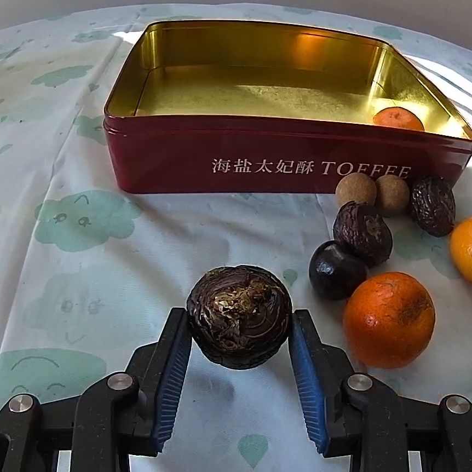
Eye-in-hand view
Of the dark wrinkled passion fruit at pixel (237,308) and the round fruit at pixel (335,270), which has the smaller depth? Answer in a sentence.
From the camera's viewpoint, the closer of the dark wrinkled passion fruit at pixel (237,308) and the round fruit at pixel (335,270) is the dark wrinkled passion fruit.
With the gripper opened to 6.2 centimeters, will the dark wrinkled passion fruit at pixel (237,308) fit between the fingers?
yep
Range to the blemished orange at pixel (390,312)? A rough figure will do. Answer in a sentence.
The estimated depth of the blemished orange at pixel (390,312) from the camera is 12 centimeters.
